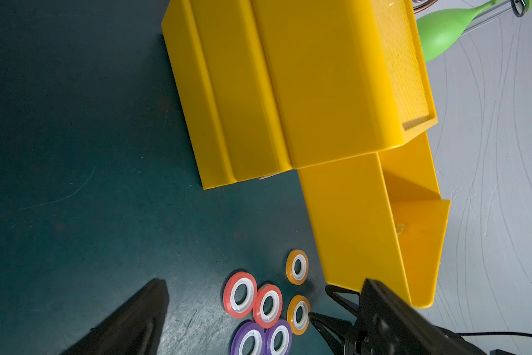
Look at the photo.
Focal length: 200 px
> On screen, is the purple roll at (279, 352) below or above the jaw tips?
below
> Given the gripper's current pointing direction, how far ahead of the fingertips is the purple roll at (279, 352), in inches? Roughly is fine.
around 4 inches
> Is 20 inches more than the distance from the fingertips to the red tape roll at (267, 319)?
yes
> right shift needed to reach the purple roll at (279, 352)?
yes
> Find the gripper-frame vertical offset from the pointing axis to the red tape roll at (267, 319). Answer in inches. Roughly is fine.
9 inches down
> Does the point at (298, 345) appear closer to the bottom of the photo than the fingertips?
yes
